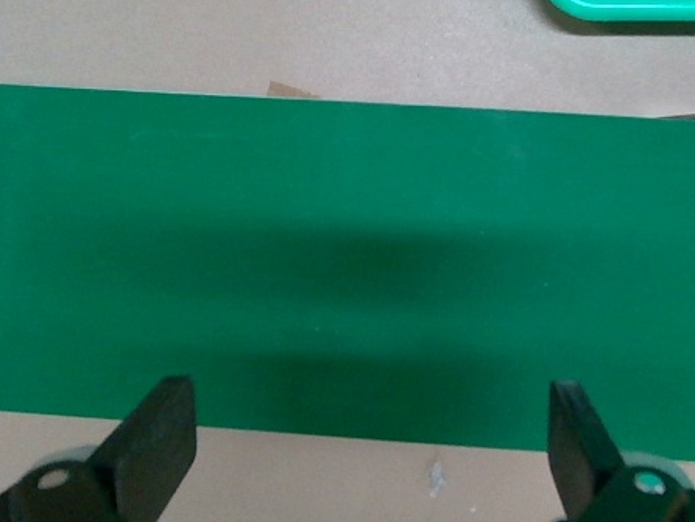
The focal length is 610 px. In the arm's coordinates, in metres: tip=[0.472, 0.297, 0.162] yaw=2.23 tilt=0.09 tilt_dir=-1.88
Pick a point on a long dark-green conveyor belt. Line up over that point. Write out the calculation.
Long dark-green conveyor belt: at (384, 271)
Spot straight below the gripper: (402, 305)
Gap right in the image ~ -0.008 m
Gap up in the image ~ 0.015 m
Image right, in the arm's axes = (cos(yaw), sin(yaw)) = (cos(2.23), sin(2.23)) = (-0.612, 0.790)
Image up, in the arm's axes = (-sin(yaw), cos(yaw)) = (-0.790, -0.612)
Move = gap right * image right + gap up * image up = -0.008 * (-0.612, 0.790) + 0.015 * (-0.790, -0.612) = (-0.007, -0.015) m
Goal = tip + move = (0.472, 0.297) + (-0.007, -0.015) = (0.465, 0.282) m
Length of the move = sqrt((-0.007)**2 + (-0.015)**2) = 0.017 m
Lined up already (within 0.02 m)? 0.017 < 0.02, so yes
